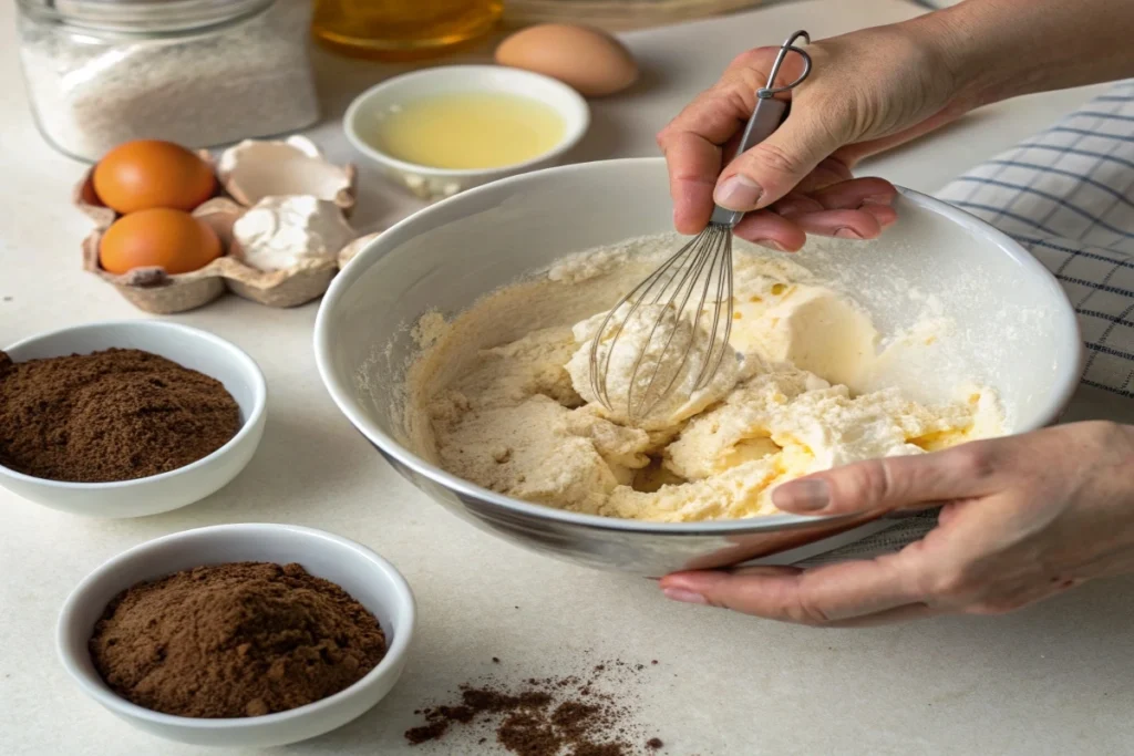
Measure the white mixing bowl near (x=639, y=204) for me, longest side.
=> about 0.272 m
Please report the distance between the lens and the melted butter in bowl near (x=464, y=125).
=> about 0.841 m
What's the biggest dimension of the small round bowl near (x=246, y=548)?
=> about 0.114 m
